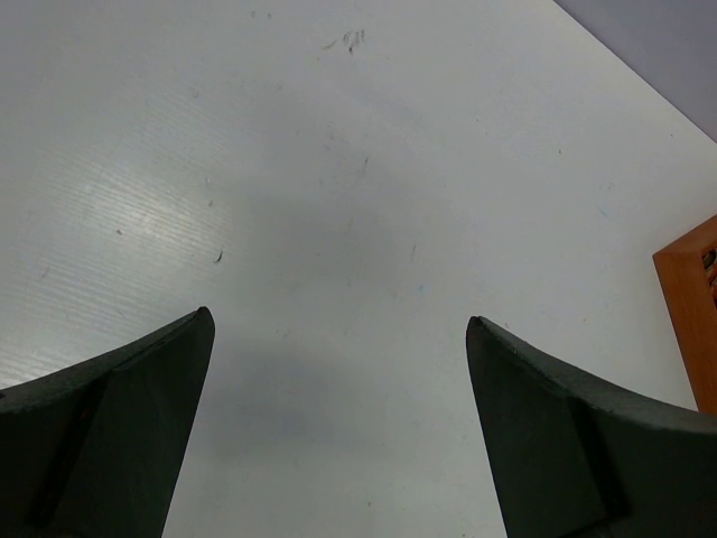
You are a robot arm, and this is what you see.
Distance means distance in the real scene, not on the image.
The Euclidean distance from the spot at pixel (534,314) to the spot at pixel (147,277) measures 35.7 cm.
The Euclidean distance from the spot at pixel (556,38) to the tray seen at (689,304) measures 33.1 cm.
The Euclidean distance from the spot at pixel (159,214) to the spot at pixel (408,421) measures 26.6 cm.
The Euclidean distance from the spot at pixel (381,437) to the spot at pixel (631,410) measures 32.8 cm.
The spot at pixel (147,277) sits 30.9 cm from the camera.
